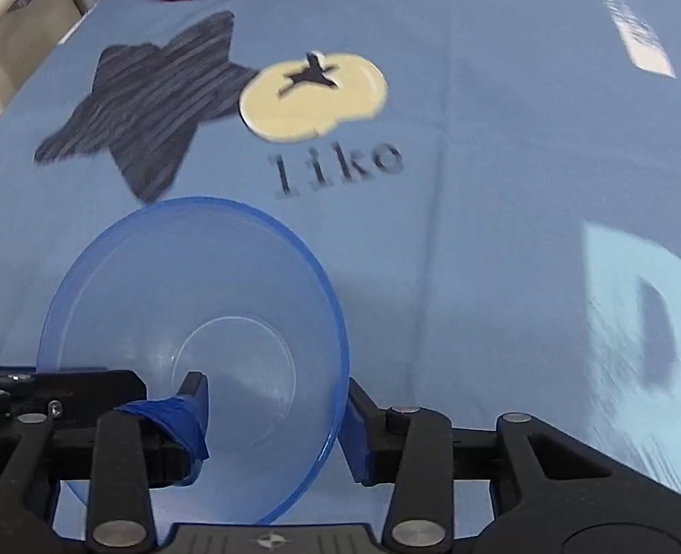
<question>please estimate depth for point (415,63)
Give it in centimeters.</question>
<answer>roughly 36.2 cm</answer>
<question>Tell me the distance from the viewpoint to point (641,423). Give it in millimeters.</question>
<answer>roughly 218 mm</answer>
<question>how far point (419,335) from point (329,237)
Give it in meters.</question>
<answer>roughly 0.078 m</answer>
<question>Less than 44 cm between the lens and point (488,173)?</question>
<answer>yep</answer>
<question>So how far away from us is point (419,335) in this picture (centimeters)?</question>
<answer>roughly 25.5 cm</answer>
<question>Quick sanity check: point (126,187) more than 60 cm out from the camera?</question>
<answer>nope</answer>
